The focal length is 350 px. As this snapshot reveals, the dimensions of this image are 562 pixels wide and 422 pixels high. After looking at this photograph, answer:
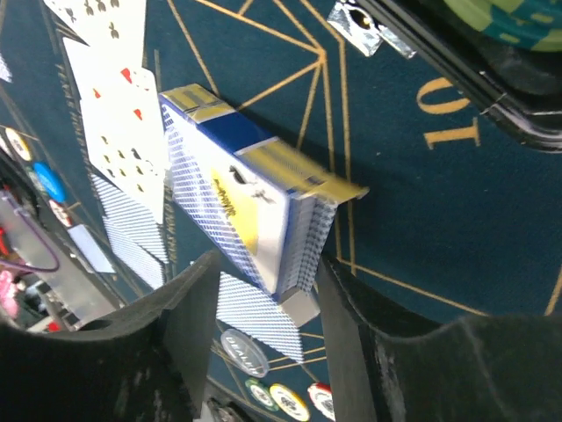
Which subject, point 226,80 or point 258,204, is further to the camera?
point 226,80

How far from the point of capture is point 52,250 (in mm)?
614

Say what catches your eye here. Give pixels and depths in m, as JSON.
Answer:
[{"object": "mat", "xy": [421, 229], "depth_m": 0.132}]

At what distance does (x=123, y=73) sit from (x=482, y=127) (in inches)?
7.44

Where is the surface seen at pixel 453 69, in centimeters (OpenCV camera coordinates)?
(3.3, -2.8, 6.6)

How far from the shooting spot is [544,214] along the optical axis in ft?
0.339

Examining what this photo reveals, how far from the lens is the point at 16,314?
184.5 centimetres

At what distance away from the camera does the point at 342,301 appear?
8.9 centimetres

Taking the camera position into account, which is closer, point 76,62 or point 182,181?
point 182,181

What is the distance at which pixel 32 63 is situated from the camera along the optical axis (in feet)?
0.875

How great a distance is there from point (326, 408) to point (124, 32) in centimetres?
27.9

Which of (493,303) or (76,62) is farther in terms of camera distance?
(76,62)

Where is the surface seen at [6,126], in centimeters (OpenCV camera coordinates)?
(-32.1, -10.1, 39.4)

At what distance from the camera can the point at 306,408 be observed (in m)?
0.282

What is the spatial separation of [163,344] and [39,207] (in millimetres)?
562

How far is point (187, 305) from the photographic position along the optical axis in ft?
0.311

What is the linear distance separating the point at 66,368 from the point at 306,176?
0.097 metres

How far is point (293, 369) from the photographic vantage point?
0.858ft
